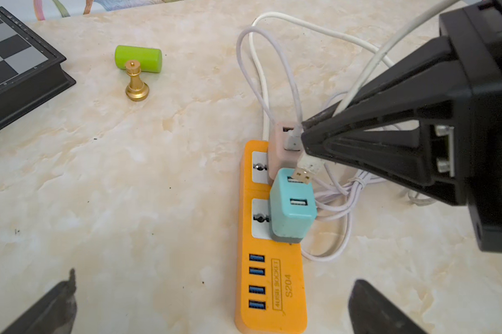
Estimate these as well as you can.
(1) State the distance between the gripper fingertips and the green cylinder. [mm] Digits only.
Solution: 323
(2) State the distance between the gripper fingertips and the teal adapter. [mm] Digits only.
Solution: 114
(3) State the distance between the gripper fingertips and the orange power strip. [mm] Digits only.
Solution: 132
